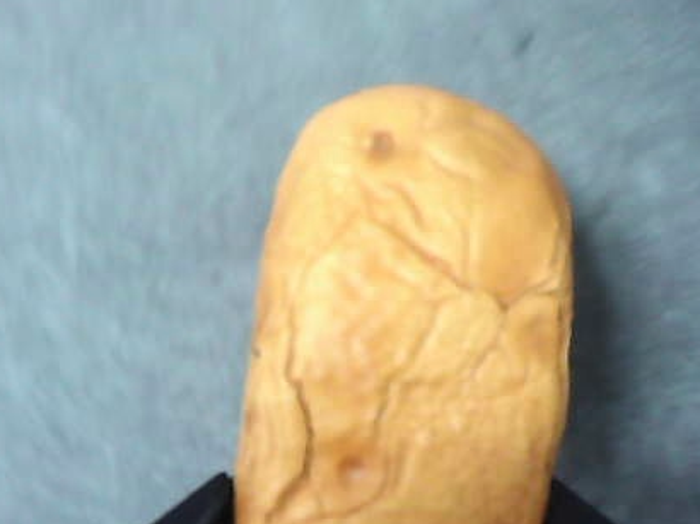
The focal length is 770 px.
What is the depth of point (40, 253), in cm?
16.0
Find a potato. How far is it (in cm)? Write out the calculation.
Position in the image: (403, 415)
Endpoints: (249, 372), (564, 411)
Size in pixels = √((564 - 249)² + (411 - 372)²) = 317 px
Physical size ≈ 4.2 cm
Distance = focal length · physical size / size in pixels = 770 · 4.2 / 317 = 10.2 cm
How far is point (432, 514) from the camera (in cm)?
9.5
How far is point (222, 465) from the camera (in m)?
0.151
